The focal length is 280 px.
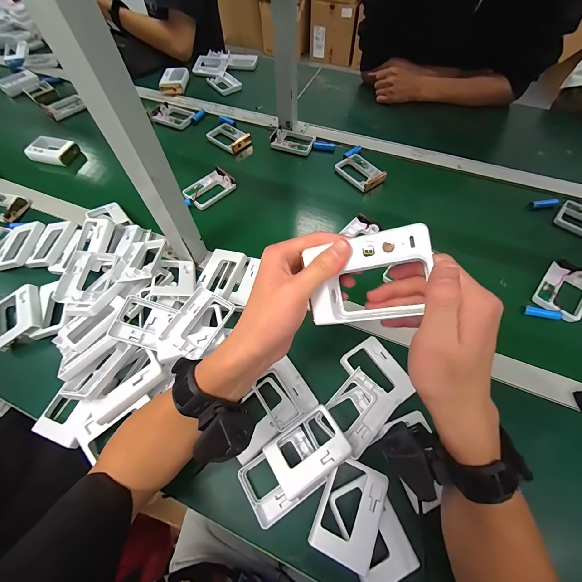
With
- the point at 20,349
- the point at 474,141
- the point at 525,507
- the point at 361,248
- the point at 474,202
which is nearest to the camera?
the point at 361,248

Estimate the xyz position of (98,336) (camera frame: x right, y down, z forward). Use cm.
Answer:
(-27.8, 6.6, 40.8)

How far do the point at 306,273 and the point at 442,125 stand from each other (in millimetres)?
828

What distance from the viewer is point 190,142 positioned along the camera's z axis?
0.718 m

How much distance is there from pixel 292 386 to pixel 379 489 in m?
0.154

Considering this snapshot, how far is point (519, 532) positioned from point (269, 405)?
0.853 ft

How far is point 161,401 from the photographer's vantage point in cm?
27.5

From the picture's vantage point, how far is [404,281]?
0.768ft

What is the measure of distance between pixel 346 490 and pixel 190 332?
0.919ft

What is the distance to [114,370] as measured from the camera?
1.223 feet

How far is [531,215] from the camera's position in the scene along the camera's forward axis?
0.573 metres

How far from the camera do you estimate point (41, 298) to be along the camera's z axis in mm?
461

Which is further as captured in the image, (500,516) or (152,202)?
(152,202)

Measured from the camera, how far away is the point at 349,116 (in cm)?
78.7

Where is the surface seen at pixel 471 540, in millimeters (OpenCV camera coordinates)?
(148, 205, 232)

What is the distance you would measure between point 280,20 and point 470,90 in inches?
20.03

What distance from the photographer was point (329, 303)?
22.6cm

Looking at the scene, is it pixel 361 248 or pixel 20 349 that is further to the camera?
pixel 20 349

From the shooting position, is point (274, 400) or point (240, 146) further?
point (240, 146)

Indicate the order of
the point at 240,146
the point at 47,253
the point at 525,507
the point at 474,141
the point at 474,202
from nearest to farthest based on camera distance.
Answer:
1. the point at 525,507
2. the point at 47,253
3. the point at 474,202
4. the point at 240,146
5. the point at 474,141

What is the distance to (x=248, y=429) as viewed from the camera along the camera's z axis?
22.8 centimetres

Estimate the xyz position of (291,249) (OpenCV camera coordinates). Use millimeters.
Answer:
(0, -35, 234)

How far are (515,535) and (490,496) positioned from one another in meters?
0.056
